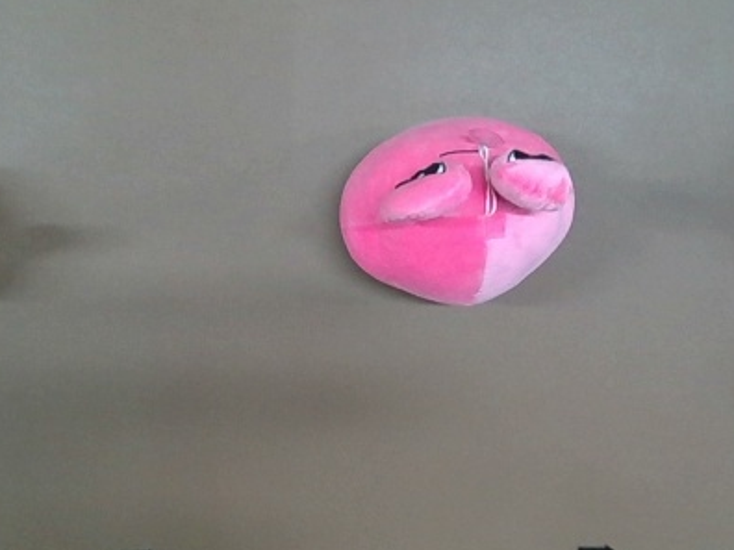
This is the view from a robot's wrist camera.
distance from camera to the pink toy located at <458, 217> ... 0.511 m
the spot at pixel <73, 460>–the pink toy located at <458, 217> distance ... 0.470 m
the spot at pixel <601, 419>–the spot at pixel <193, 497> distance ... 0.409 m
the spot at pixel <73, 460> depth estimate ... 0.720 m
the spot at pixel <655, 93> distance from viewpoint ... 0.630 m
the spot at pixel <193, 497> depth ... 0.718 m
